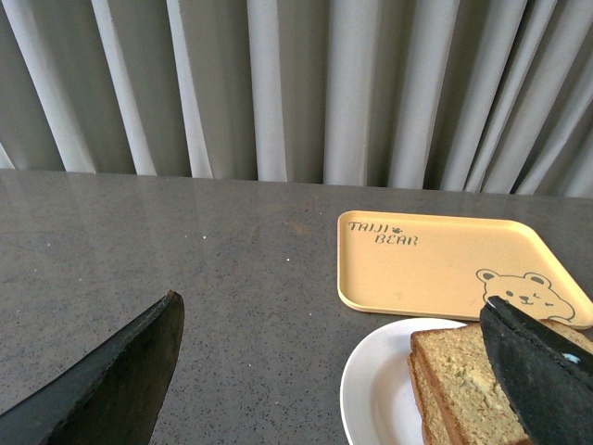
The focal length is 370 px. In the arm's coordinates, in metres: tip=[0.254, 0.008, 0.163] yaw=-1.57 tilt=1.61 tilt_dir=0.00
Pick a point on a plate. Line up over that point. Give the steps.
Plate: pixel (371, 400)
Where the gripper would land: below the image
Error right in the image ≈ 0.067 m
Error up in the image ≈ 0.140 m
Image right, in the arm's axes = (cos(yaw), sin(yaw)) = (cos(-1.57), sin(-1.57)) = (0.001, -1.000)
Image up, in the arm's axes = (-sin(yaw), cos(yaw)) = (1.000, 0.001)
Move = error right × image right + error up × image up = 0.067 × (0.001, -1.000) + 0.140 × (1.000, 0.001) = (0.140, -0.067) m
Target = tip + move = (0.254, 0.008) + (0.140, -0.067) = (0.394, -0.059) m
Distance to move = √(0.140² + (-0.067)²) = 0.155 m
Already lined up (within 0.02 m)? 0.155 ≥ 0.02, so no
